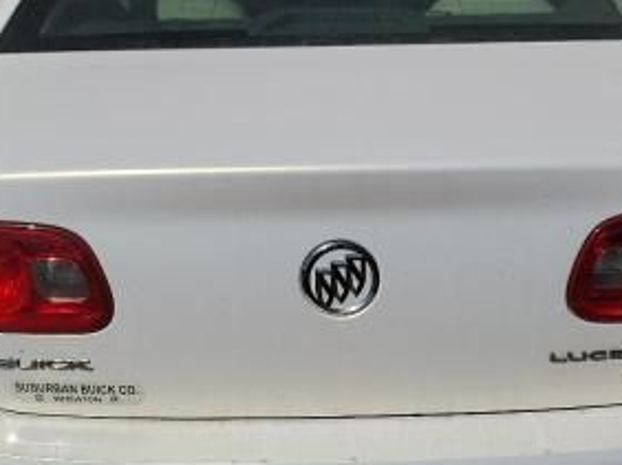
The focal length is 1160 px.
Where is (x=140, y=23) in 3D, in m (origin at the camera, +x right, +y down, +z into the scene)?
(-0.39, -0.48, 2.67)

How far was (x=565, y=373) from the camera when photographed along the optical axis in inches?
78.0

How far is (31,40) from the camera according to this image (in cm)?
258

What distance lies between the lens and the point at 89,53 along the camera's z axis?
2.49 meters

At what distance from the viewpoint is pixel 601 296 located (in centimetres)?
196

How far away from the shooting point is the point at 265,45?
2.48m

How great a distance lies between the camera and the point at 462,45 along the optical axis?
2437mm

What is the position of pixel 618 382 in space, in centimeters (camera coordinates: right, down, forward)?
(53, 26, 200)

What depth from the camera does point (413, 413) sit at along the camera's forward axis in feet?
6.53

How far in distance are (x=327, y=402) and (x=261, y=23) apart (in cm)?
103

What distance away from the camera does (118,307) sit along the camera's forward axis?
6.38ft

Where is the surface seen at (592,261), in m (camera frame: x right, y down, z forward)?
(0.47, 0.05, 1.93)

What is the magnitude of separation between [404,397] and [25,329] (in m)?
0.66

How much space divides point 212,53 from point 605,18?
900 millimetres

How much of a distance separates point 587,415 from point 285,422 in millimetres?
524

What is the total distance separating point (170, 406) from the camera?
2.00 metres

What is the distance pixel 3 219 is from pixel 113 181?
0.66 feet

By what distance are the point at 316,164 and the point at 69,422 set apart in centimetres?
63
